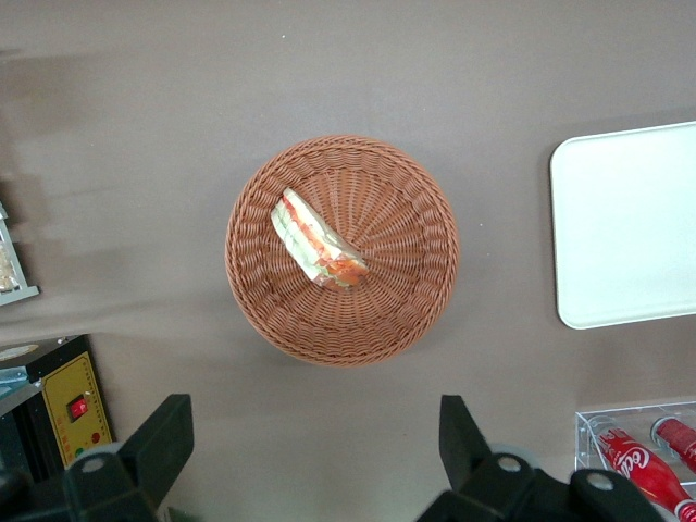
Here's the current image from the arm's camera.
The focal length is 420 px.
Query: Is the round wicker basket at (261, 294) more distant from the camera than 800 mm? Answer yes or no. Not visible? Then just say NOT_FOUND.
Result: No
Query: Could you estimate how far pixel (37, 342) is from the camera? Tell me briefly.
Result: That's 596 mm.
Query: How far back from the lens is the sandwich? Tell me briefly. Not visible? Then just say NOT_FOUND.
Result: 489 mm, roughly.
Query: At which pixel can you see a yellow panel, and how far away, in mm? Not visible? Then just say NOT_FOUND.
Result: (77, 408), 556 mm
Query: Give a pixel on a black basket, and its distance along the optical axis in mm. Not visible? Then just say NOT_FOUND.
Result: NOT_FOUND
